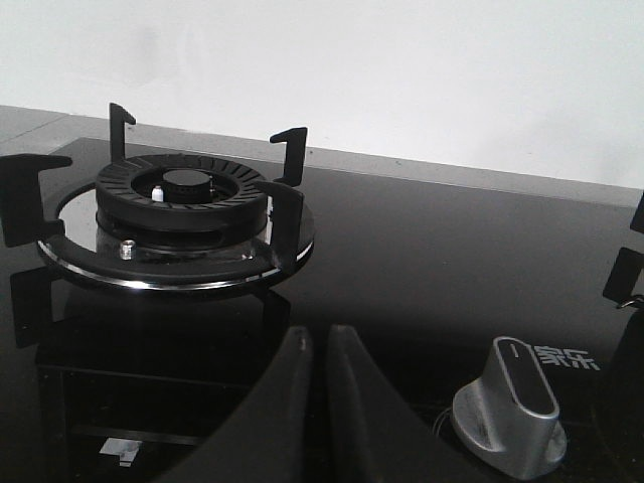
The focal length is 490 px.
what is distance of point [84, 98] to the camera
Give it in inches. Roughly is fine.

22 inches

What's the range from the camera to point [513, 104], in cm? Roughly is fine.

57 centimeters

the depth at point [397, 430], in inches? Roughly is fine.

3 inches

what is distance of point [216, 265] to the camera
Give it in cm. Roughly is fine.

28 centimeters

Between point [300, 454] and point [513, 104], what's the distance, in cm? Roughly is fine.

57 centimeters

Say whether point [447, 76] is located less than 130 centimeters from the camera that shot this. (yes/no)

Yes

